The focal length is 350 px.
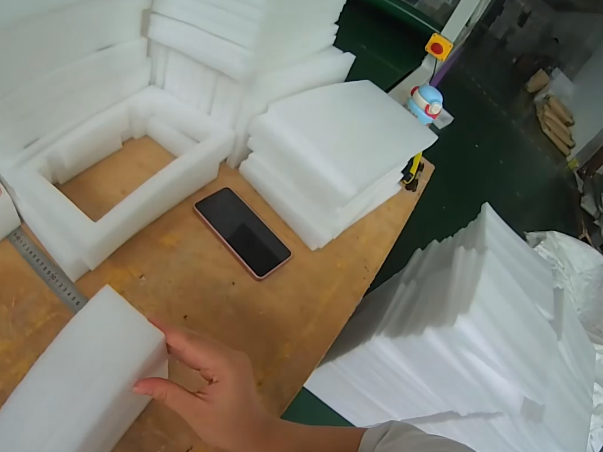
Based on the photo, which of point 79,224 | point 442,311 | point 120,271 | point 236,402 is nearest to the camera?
point 236,402

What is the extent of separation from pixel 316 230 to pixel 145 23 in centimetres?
43.8

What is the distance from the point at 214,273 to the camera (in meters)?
0.497

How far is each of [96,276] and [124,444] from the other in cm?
23.8

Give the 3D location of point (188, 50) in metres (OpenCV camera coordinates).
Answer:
(-0.156, -0.275, 0.465)

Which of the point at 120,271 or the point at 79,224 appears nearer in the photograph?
the point at 79,224

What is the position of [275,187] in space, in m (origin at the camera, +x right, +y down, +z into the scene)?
(-0.040, -0.063, 0.561)

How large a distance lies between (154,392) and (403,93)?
33.91 inches

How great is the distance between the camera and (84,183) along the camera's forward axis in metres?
0.500

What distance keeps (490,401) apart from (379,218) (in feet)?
1.534

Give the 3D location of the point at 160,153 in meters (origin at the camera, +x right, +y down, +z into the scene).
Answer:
(-0.257, -0.145, 0.612)

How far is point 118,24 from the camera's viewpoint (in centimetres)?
41.5

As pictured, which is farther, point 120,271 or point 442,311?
point 442,311

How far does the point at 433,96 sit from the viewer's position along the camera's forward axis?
2.385ft

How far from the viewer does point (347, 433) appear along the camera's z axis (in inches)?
12.56

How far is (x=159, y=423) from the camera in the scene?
0.354m

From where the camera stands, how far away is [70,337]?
0.209 metres

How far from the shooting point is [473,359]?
565mm

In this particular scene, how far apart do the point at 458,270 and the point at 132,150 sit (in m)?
0.659

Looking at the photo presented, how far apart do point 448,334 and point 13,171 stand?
30.34 inches

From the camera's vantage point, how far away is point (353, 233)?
0.640 meters

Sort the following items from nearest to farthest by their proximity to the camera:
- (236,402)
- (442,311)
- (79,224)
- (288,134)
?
(236,402)
(79,224)
(288,134)
(442,311)
